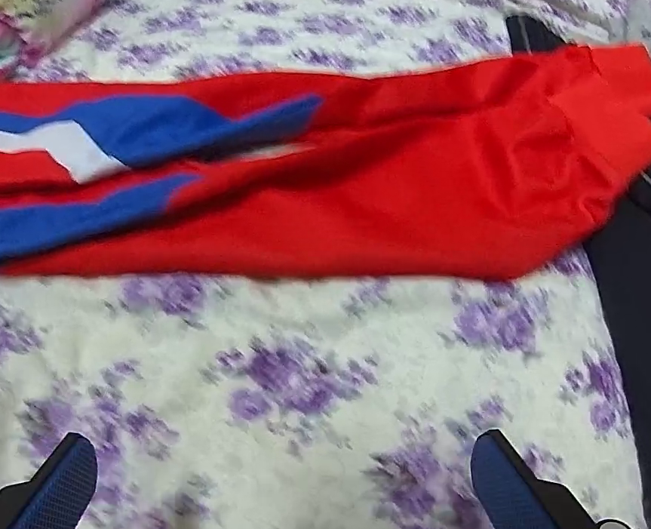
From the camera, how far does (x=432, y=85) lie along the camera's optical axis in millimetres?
250

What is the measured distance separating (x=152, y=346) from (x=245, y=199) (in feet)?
0.269

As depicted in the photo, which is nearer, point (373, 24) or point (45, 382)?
point (45, 382)

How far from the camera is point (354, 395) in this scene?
0.168 metres

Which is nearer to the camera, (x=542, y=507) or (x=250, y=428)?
(x=542, y=507)

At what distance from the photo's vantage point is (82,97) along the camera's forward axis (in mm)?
235

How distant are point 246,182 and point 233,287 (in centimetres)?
5.6

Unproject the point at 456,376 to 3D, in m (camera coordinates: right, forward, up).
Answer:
(0.054, 0.179, -0.044)

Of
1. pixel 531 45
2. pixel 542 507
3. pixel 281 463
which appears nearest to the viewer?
pixel 542 507

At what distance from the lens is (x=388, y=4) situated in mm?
377

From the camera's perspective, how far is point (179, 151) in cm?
22.0

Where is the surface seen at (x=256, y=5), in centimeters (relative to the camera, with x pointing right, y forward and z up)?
(-5.1, 33.8, 21.5)

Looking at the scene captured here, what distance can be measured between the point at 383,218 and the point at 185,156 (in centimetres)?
10.3

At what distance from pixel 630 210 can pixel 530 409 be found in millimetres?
146

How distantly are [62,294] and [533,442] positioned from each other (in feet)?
0.691

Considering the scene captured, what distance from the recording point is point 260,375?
0.167 m

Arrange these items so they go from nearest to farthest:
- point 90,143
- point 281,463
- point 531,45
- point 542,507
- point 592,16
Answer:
1. point 542,507
2. point 281,463
3. point 90,143
4. point 531,45
5. point 592,16

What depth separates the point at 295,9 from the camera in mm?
342

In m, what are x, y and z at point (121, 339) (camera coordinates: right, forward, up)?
(-0.081, 0.171, -0.029)

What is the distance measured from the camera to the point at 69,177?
7.91 inches

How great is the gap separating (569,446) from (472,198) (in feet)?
0.415

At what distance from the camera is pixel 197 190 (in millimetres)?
207

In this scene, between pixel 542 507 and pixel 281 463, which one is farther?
pixel 281 463
